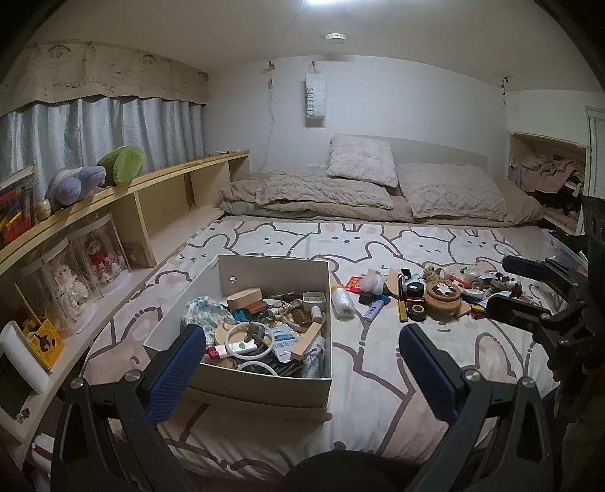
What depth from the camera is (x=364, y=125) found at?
123.4 cm

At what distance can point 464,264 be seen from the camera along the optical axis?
2.195ft

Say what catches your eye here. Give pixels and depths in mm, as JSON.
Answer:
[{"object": "box", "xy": [242, 382], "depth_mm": 248}]

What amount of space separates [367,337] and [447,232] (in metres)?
0.74

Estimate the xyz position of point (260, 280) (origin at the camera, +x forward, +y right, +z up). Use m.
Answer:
(0.539, -0.093, -0.050)

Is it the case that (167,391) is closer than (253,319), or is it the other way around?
(167,391)

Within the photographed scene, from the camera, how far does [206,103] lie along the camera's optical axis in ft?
4.04

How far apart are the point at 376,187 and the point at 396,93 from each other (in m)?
0.70

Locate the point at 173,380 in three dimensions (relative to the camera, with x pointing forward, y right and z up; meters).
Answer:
(0.074, -0.051, -0.048)

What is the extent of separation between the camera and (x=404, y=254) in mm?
753

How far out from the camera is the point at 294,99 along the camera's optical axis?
1.20 meters

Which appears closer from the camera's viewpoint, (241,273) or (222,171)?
(241,273)

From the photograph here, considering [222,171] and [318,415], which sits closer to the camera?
[318,415]

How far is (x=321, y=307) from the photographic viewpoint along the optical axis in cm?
46.6

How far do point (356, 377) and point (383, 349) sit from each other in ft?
0.30

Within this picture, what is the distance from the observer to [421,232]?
895 mm

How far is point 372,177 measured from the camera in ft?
3.71

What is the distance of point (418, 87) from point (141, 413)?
1.71m
